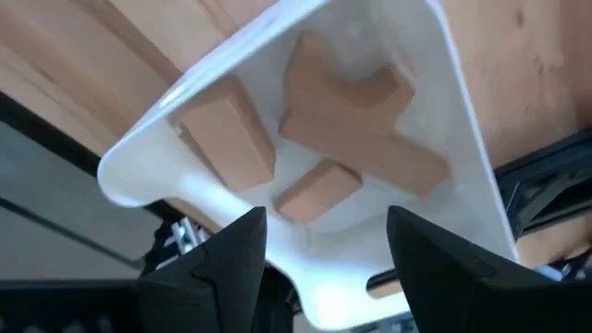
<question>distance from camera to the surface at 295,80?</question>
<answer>16.3 cm</answer>
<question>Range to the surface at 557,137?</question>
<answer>21.5 cm</answer>
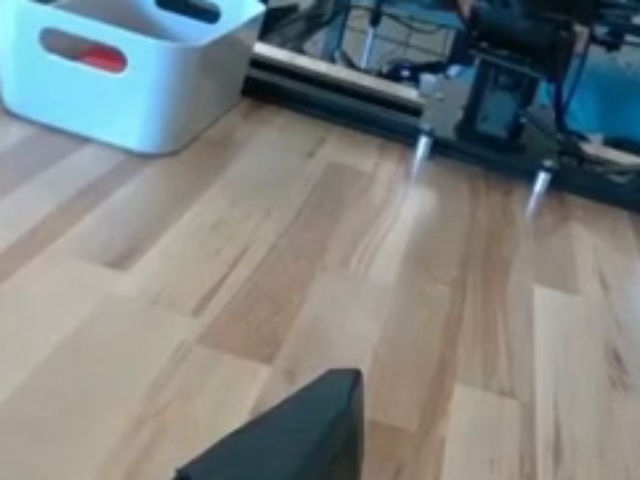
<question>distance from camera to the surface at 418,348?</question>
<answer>46.3 cm</answer>
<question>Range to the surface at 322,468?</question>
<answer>8.0 cm</answer>
